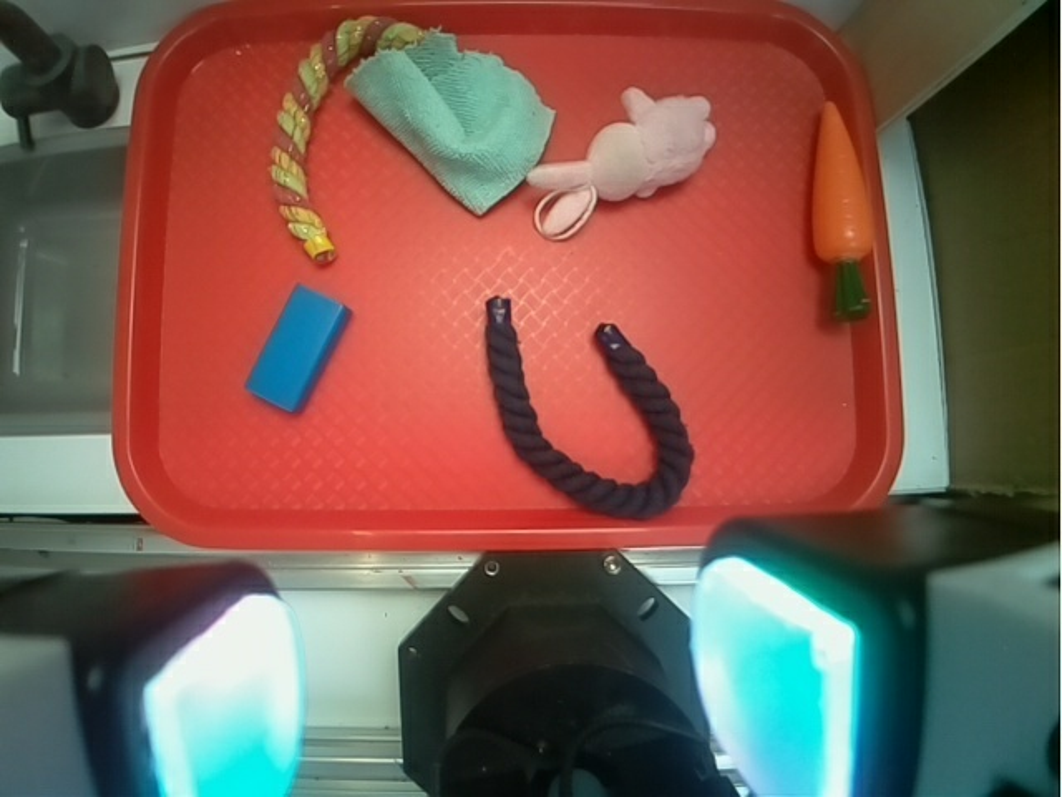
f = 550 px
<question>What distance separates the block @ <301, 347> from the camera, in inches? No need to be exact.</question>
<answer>Estimated at 11 inches.</answer>
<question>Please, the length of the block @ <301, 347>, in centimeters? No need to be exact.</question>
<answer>That's around 6 centimeters.</answer>
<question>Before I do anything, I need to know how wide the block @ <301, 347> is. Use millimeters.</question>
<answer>Close to 31 millimeters.</answer>
